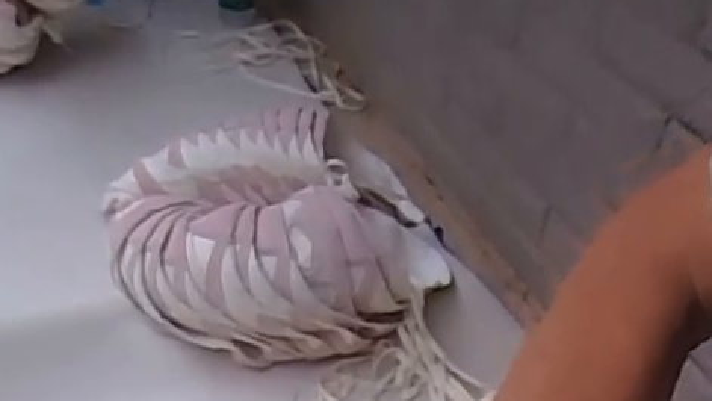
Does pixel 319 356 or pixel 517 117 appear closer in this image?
pixel 319 356

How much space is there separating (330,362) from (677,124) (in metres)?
0.44

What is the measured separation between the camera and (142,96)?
1.51 meters

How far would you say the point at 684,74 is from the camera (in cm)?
76.9

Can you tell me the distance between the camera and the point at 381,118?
1347 mm

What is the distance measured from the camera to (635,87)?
0.81 meters

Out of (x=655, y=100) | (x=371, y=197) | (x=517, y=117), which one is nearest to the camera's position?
(x=655, y=100)

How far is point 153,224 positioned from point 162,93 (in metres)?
0.59

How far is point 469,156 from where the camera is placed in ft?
4.25

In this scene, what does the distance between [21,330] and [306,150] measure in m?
0.37

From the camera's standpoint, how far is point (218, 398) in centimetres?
93.7

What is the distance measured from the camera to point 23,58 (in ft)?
4.68

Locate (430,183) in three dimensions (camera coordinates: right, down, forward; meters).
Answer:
(0.109, -0.024, 1.297)

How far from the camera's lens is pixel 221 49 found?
5.093 ft

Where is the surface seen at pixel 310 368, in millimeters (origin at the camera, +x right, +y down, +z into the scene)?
(-50, 185, 967)

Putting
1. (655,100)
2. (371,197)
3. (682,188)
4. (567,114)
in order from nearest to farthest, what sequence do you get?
(682,188) → (655,100) → (567,114) → (371,197)

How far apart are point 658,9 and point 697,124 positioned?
108 millimetres

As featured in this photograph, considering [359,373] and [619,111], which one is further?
[359,373]

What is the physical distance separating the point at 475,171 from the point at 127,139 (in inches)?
23.36

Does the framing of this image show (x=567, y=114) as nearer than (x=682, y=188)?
No

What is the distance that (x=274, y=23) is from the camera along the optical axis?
165.6 centimetres

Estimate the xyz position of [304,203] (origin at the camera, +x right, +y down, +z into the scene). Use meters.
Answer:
(-0.054, 0.004, 0.937)

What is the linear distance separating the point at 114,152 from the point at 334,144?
0.45 m
